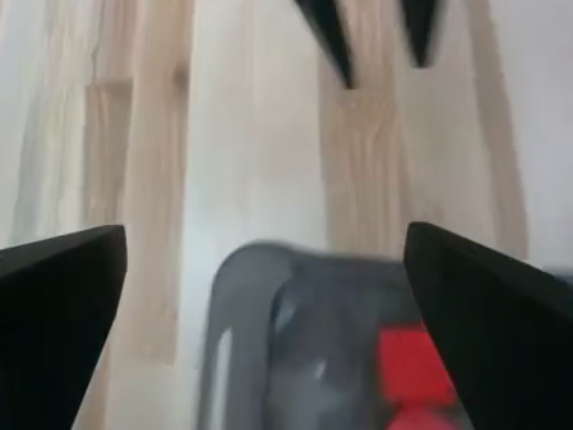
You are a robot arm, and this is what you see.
how much do we translate the arm in the plane at right angles to the fingers to target the red block seen at [412, 371]
[cm] No need to be exact. Return JSON. Positive means right and up.
Answer: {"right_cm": 8, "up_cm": -12}
How far must the end effector move forward until its tips are level with the red block seen at [412, 371]? [cm] No need to be exact. Return JSON.
Answer: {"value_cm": 9}
